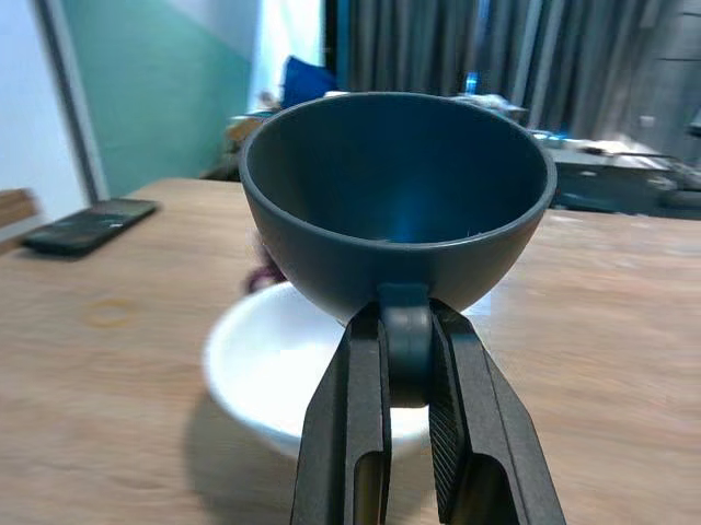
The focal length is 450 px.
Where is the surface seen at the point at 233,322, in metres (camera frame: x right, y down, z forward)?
(-0.063, 0.038, 0.251)

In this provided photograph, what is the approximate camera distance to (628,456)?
228 mm

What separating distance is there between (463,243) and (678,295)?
1.276ft

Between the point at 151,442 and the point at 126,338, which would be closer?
the point at 151,442

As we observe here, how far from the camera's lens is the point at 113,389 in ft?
0.895

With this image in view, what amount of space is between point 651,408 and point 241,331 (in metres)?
0.247

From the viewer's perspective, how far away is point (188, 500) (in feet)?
0.672

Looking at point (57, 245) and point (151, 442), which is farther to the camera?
point (57, 245)

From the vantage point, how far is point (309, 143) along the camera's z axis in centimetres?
16.1

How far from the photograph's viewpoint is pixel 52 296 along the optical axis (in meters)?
0.372

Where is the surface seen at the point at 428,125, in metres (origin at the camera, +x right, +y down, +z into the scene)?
(0.032, -0.050, 0.166)

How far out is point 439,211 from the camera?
0.576ft

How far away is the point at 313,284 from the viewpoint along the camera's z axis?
0.389 feet

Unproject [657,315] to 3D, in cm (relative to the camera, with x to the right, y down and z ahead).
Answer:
(25.4, 4.8, 35.2)

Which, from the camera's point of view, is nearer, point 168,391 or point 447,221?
point 447,221

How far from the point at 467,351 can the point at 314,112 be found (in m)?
0.110

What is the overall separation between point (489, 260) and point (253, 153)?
0.245 feet

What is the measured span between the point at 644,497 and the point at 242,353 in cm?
21.3

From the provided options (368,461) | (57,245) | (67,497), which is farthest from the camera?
(57,245)

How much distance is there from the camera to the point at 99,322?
1.114 feet

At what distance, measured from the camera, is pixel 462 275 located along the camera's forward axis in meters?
0.107

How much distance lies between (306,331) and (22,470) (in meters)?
0.162

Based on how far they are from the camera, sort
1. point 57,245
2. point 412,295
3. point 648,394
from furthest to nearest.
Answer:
point 57,245 → point 648,394 → point 412,295
